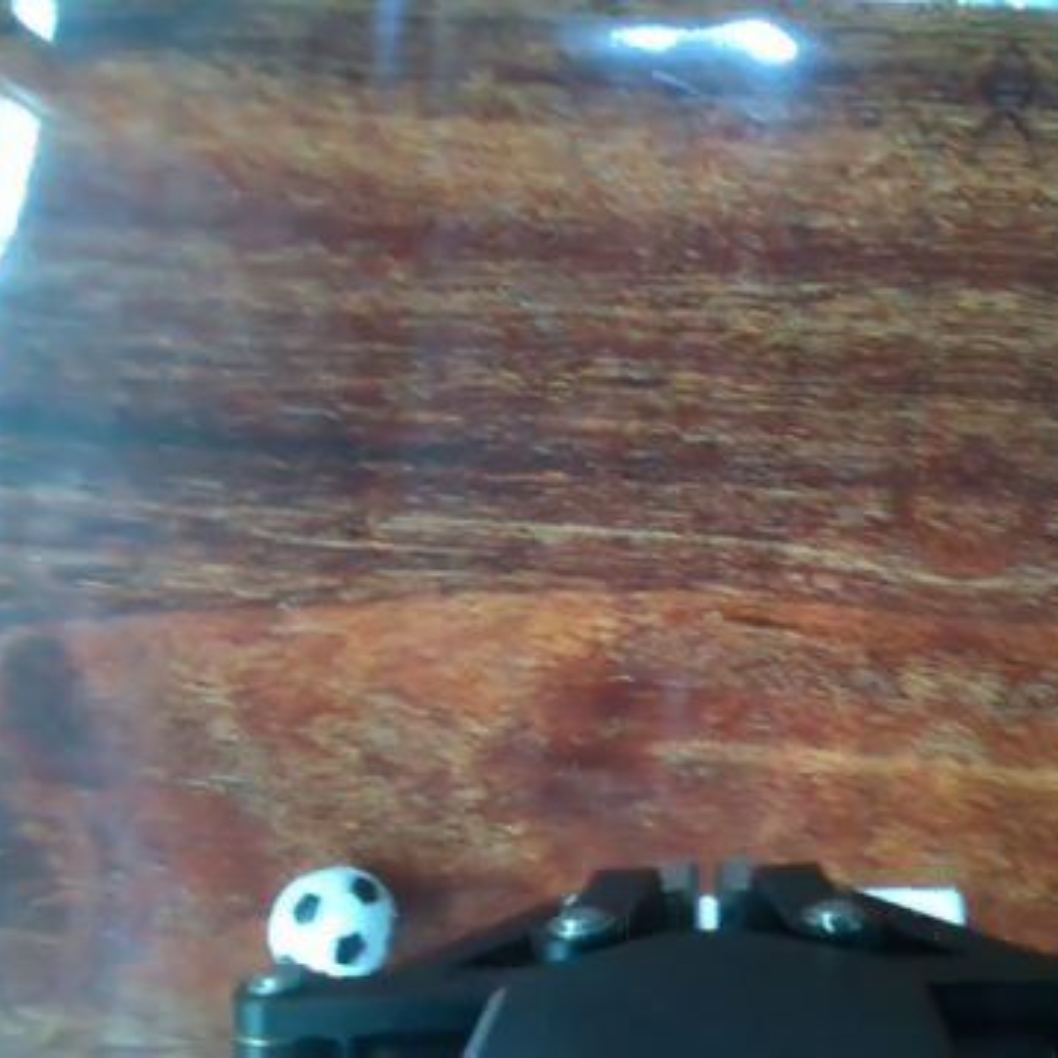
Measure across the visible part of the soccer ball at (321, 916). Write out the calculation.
Actual size ≈ 3.5 cm
Edge pixels: (275, 905), (389, 933)
Size in pixels = √((389 - 275)² + (933 - 905)²) = 117 px
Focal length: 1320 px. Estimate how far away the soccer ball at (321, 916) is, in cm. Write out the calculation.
Depth = focal length × actual size / size in pixels = 1320 × 3.5 / 117 = 39.5 cm
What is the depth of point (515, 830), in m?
0.427
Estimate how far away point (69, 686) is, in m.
0.428
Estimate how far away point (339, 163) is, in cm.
42.4
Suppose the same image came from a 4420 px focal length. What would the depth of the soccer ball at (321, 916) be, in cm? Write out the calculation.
Depth = focal length × actual size / size in pixels = 4420 × 3.5 / 117 = 132.2 cm
